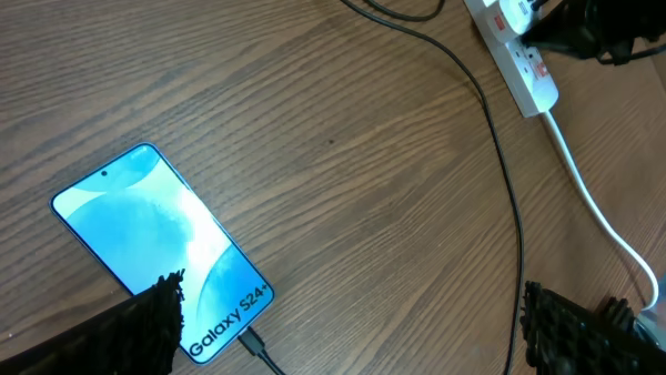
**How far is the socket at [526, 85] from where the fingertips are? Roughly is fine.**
44 cm

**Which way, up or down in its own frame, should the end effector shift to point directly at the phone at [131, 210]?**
down

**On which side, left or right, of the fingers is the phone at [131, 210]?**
left

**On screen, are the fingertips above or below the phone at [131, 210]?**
below

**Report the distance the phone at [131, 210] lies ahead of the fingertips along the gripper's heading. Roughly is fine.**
15 cm

